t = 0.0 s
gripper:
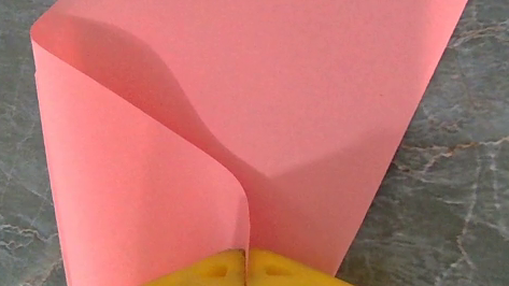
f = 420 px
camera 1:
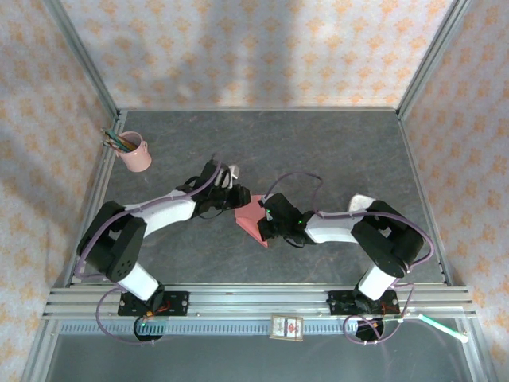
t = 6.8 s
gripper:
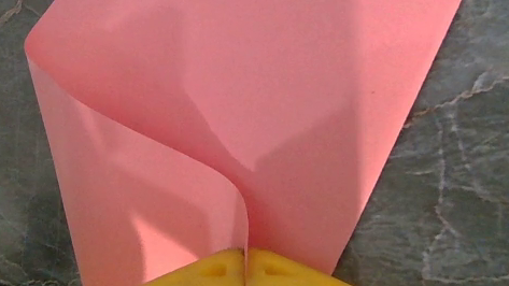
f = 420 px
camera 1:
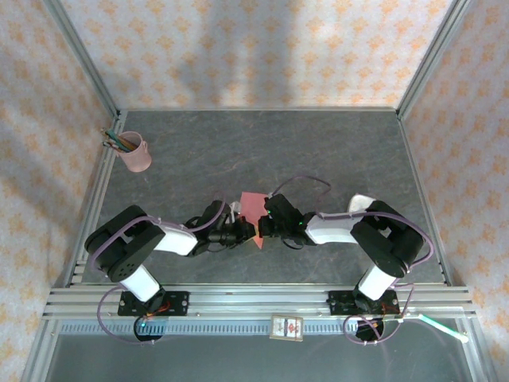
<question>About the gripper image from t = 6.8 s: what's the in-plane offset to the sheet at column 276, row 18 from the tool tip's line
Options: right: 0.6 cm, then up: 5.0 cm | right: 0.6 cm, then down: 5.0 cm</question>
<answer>right: 0.6 cm, then up: 5.0 cm</answer>
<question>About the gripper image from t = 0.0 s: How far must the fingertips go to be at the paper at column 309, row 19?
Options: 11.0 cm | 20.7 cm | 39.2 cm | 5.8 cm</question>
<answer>5.8 cm</answer>
